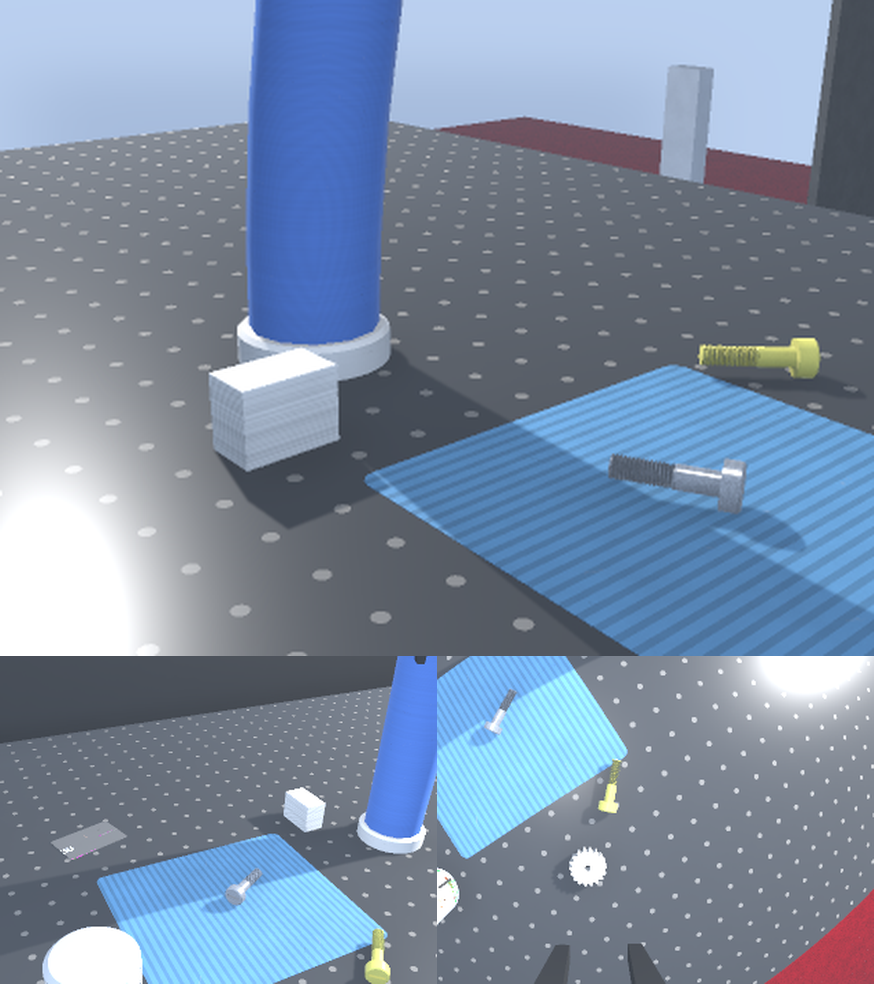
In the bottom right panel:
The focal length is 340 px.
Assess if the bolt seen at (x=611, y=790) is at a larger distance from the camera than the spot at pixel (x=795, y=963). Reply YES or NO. NO.
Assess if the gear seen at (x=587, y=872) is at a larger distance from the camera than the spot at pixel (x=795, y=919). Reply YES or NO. NO.
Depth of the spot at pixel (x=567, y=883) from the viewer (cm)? 42.1cm.
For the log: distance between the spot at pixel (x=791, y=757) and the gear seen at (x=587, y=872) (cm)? 32.9cm.
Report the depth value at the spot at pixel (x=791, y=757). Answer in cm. 46.8cm.
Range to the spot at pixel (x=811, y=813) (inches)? 19.1in.
